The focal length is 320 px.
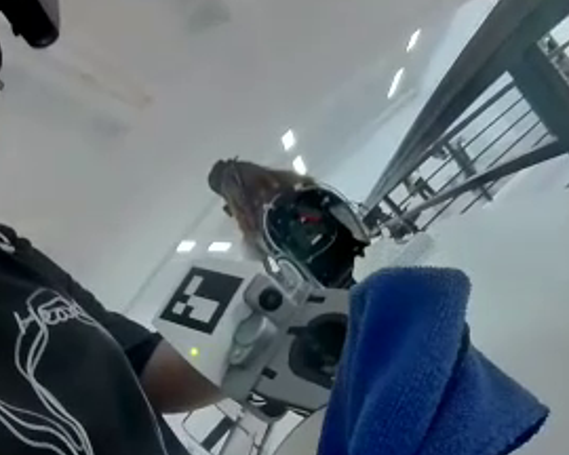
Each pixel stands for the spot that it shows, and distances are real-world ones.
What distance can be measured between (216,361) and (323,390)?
0.083 meters

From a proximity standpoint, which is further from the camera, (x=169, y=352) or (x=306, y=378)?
(x=169, y=352)

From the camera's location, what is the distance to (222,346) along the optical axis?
22.6 centimetres

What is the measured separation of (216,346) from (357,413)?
157 mm

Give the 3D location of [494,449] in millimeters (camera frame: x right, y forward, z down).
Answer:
(54, 58, 58)

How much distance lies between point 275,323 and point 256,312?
16 millimetres

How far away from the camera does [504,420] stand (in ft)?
0.209

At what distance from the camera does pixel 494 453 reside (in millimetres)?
58

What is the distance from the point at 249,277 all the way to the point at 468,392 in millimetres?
193

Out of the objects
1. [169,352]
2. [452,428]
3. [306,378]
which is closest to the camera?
[452,428]

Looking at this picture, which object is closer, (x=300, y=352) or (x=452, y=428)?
(x=452, y=428)

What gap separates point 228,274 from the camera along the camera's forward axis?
257 millimetres

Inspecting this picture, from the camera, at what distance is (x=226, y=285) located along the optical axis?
0.250 metres

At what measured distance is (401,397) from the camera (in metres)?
0.075

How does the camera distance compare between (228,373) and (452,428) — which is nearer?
(452,428)

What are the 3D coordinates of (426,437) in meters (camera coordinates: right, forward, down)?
(0.036, 0.068, 0.056)

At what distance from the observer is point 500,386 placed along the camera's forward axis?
0.072m

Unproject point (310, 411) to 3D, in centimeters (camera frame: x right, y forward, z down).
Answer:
(1.1, 17.8, 11.3)

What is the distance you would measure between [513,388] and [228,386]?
0.201 m

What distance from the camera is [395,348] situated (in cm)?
8.7

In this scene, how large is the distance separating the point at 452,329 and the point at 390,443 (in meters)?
0.038

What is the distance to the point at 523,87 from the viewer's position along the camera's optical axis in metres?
0.457

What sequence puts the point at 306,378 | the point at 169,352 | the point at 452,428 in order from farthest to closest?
the point at 169,352 > the point at 306,378 > the point at 452,428
